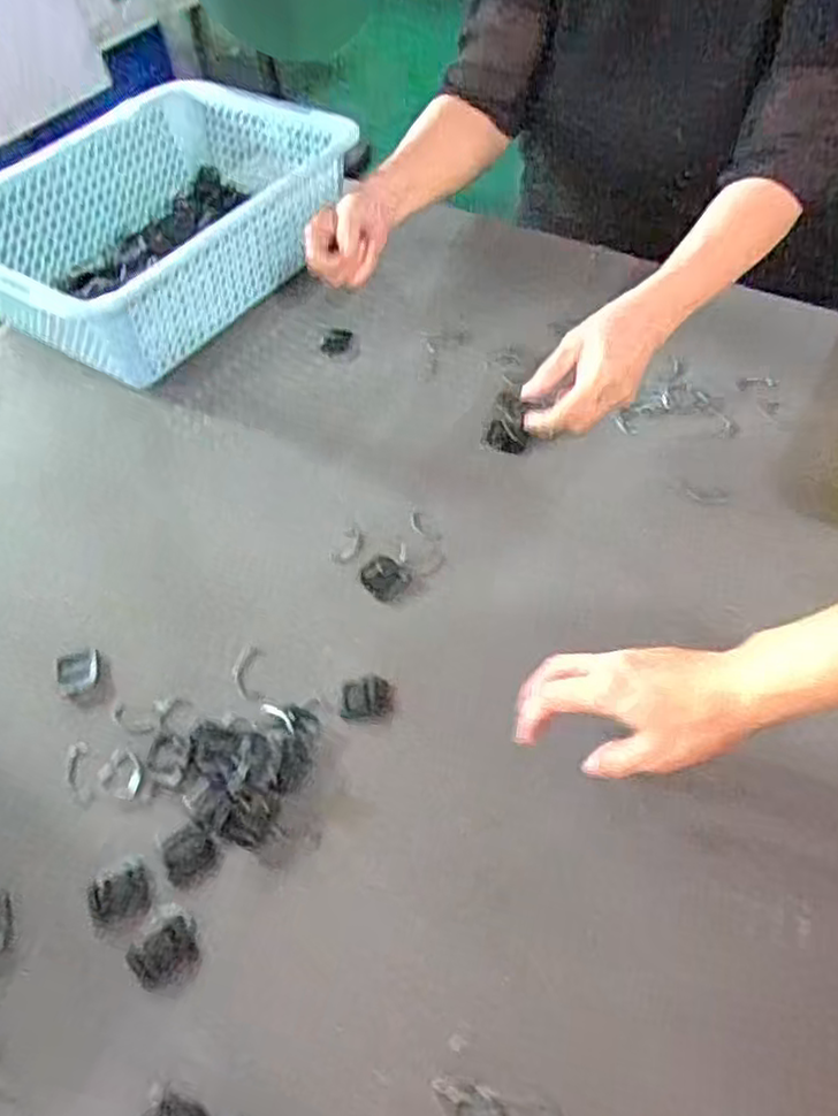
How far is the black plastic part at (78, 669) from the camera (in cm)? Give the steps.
Edge pixels: (78, 651), (78, 695)
True size: about 3.2 cm
Apparent size = 695 - 651 = 44 px
Focal length: about 790 px
Distance = focal length * true size / apparent size = 790 * 3.2 / 44 = 57.5 cm
